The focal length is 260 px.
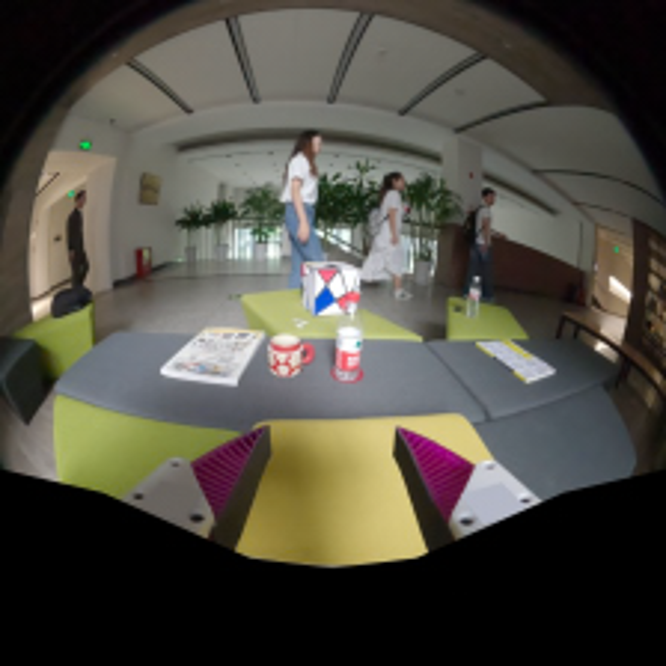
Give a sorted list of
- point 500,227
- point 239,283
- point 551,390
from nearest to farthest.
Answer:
1. point 551,390
2. point 239,283
3. point 500,227

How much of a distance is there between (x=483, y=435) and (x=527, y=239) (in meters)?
9.641

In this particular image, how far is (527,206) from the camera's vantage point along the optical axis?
5.913 meters

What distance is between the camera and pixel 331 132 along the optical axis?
4.218m

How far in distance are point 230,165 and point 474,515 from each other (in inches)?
326.18

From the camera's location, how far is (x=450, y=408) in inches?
22.52

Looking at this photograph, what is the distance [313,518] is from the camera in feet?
0.932

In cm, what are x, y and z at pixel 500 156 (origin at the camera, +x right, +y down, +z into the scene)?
(349.1, -366.9, 352.5)

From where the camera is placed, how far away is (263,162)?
6095mm

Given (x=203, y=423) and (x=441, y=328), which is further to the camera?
(x=441, y=328)

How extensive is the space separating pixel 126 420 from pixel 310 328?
0.727 m

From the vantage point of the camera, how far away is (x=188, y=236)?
5.577 meters

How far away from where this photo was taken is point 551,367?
0.754 metres

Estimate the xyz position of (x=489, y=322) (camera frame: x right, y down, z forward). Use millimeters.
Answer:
(857, -52, 1251)

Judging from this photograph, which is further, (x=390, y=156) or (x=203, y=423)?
(x=390, y=156)

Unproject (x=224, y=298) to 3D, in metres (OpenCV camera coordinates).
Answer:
(-1.279, -0.390, 2.852)

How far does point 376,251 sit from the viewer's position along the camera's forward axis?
3166 millimetres

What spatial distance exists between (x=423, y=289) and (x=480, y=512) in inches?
165.09

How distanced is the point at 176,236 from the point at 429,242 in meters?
5.920

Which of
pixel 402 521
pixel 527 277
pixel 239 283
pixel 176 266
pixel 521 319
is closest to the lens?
pixel 402 521

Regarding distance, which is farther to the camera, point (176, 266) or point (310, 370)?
point (176, 266)

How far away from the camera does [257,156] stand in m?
5.630

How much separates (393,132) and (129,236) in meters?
5.491
